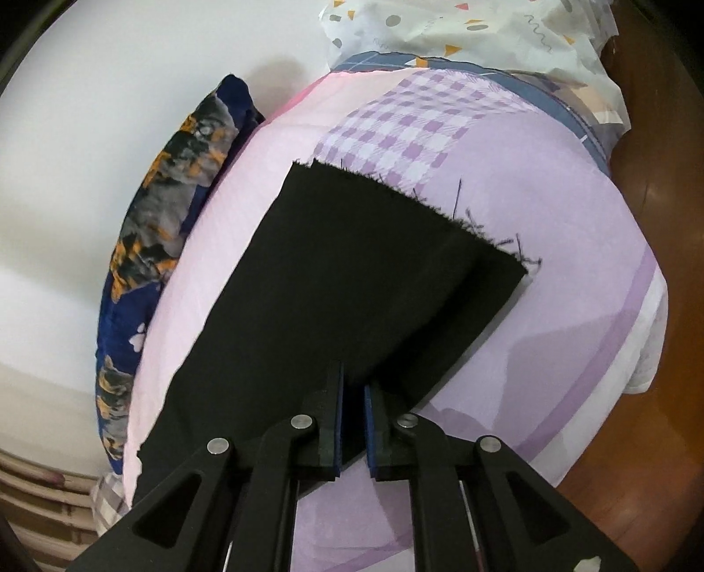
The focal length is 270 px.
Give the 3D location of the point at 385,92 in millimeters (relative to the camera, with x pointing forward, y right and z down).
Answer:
(225, 36, -217)

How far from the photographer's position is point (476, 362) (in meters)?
0.10

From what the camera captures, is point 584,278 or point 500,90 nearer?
point 584,278

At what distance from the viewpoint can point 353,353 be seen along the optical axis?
13.5 centimetres

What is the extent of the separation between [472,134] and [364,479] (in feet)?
0.66

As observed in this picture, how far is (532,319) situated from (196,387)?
0.28 meters

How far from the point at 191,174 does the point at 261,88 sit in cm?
26.4

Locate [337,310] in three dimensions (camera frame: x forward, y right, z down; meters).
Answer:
(0.150, -0.008, 0.007)

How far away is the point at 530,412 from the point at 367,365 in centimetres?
7.5

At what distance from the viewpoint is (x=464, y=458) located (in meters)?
0.06

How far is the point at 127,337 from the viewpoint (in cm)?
41.4

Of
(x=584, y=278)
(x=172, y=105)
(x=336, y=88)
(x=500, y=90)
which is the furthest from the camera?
(x=172, y=105)

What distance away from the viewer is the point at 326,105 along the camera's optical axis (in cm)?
28.7

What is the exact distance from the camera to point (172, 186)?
35.2 cm

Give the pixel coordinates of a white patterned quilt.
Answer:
(484, 31)

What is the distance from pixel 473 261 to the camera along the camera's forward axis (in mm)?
107

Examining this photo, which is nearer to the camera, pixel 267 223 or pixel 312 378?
pixel 312 378

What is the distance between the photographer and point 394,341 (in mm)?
121
